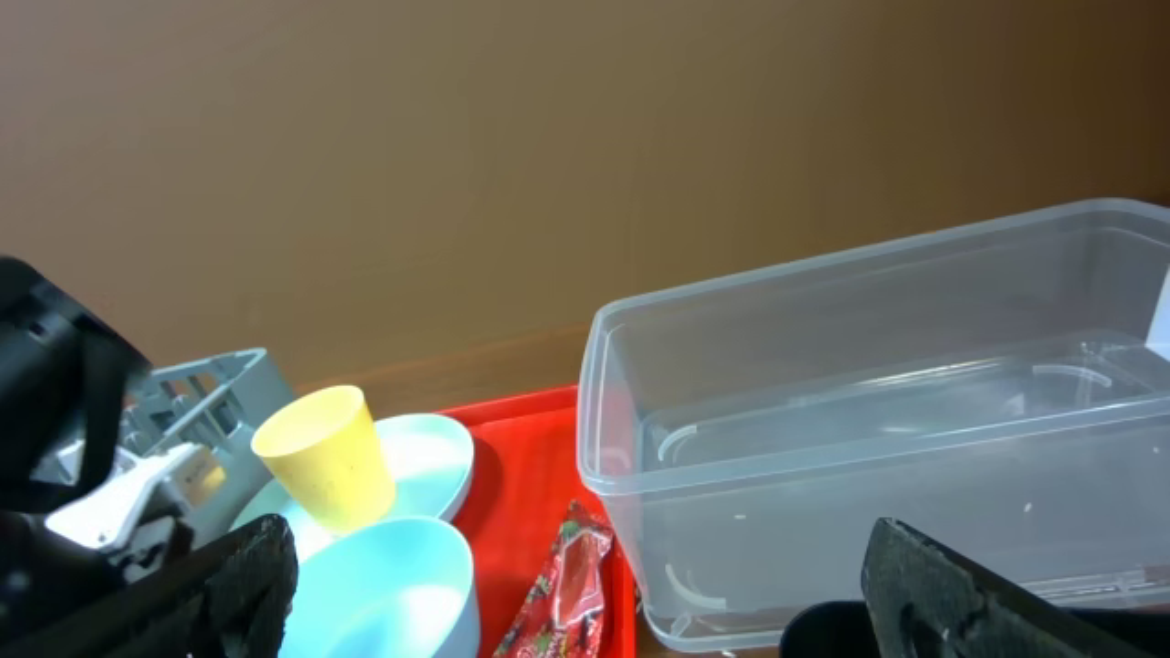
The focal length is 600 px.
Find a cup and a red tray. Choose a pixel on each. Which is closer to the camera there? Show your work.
Cup: at (315, 445), depth ≈ 36.1 cm
Red tray: at (525, 483), depth ≈ 41.4 cm
Depths: 36.1 < 41.4
Closer to the camera: cup
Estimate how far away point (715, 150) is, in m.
0.55
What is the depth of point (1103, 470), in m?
0.22
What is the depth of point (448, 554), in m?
0.32
